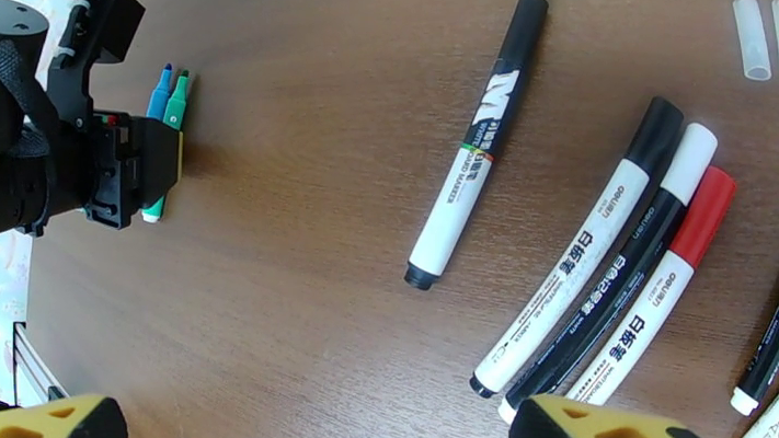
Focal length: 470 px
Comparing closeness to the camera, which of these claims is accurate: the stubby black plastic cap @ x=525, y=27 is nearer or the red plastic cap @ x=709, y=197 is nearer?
The red plastic cap is nearer.
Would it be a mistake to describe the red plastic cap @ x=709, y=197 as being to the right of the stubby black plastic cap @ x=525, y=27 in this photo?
No.
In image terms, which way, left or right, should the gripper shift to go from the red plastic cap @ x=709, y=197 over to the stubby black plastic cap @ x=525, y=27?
Left.
